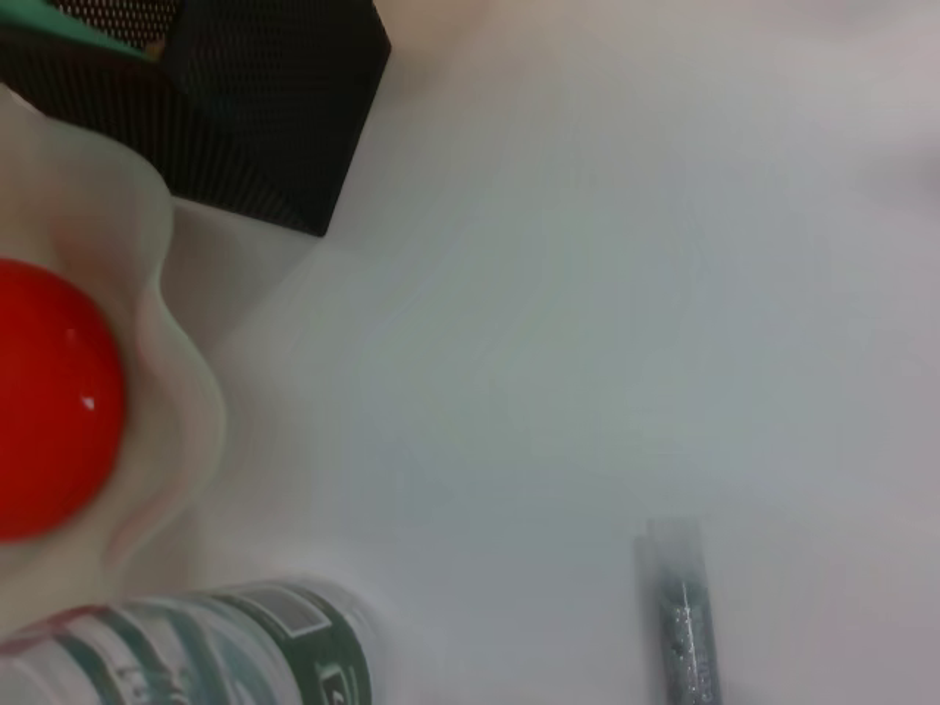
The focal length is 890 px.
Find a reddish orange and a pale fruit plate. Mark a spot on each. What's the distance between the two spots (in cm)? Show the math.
Reddish orange: at (44, 398), depth ≈ 25.1 cm
Pale fruit plate: at (179, 404), depth ≈ 25.1 cm
Offset in the image plane ≈ 3.7 cm
Depth offset = 25.1 - 25.1 = 0.0 cm
Straight-line distance = sqrt(offset in the image plane^2 + depth offset^2) = sqrt(3.7^2 + 0.0^2) = 3.7 cm
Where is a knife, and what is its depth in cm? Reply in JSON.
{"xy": [679, 629], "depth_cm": 25.2}
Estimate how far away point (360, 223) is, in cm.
29.8
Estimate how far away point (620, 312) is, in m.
0.277
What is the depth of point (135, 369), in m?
0.282
